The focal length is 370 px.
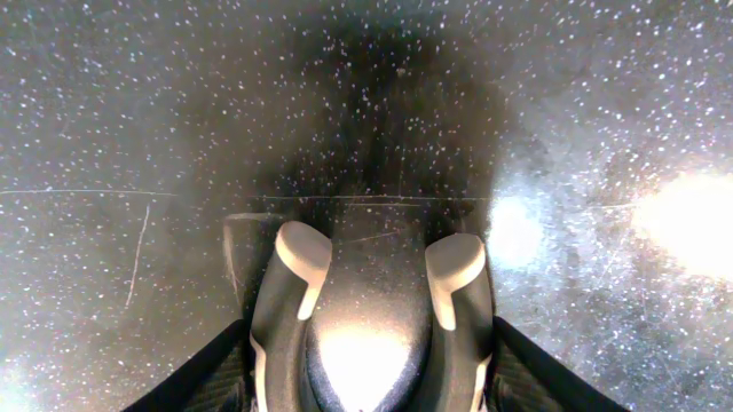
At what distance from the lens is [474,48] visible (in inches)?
2.83

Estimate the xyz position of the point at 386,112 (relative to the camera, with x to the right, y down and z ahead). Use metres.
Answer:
(0.006, -0.019, 0.076)

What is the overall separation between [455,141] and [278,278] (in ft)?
0.155

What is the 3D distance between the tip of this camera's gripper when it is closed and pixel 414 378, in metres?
0.018

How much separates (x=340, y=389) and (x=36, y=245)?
84 millimetres

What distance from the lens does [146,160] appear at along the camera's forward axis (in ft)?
0.261

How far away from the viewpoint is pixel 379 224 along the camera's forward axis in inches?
3.37

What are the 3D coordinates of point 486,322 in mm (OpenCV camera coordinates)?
(27, 24, 79)

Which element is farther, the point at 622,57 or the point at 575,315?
the point at 575,315

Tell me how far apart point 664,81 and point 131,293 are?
0.424 feet

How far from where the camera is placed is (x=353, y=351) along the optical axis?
0.319ft

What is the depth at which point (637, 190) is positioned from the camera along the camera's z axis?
0.083 m

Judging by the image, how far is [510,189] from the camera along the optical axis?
0.083 metres

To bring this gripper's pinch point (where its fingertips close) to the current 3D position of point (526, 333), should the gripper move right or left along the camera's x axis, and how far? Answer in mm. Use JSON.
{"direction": "right", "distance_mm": 44}

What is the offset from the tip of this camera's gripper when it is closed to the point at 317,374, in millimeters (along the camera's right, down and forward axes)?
(-11, 9, 3)

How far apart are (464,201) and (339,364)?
0.054 meters

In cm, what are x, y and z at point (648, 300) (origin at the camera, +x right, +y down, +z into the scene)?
(7.5, 2.4, 9.4)

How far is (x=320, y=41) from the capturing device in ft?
0.234

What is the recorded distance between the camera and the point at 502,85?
7.5 centimetres

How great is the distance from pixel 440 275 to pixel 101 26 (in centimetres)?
8.1

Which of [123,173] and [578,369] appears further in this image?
[578,369]

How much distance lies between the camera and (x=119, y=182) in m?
0.081
